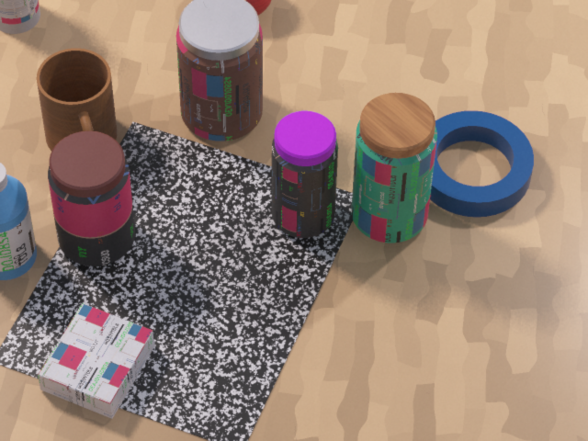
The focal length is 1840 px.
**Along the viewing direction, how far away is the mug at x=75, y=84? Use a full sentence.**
Relative to the camera, the mug at x=75, y=84 sits at a depth of 6.0 feet.

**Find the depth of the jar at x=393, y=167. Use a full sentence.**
Along the camera's viewing axis, the jar at x=393, y=167 is 5.5 feet out.

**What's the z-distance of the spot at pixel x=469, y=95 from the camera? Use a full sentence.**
The depth of the spot at pixel x=469, y=95 is 6.2 feet.

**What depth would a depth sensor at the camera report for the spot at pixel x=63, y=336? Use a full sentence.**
Looking through the camera, the spot at pixel x=63, y=336 is about 5.5 feet away.

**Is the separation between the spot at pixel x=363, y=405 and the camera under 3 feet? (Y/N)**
N

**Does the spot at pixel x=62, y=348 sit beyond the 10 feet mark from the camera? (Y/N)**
N

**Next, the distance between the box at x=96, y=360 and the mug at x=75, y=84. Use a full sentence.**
Measured point to point, the box at x=96, y=360 and the mug at x=75, y=84 are 1.1 feet apart.

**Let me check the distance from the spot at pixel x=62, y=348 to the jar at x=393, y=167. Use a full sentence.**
The jar at x=393, y=167 lies at a distance from the spot at pixel x=62, y=348 of about 1.1 feet.

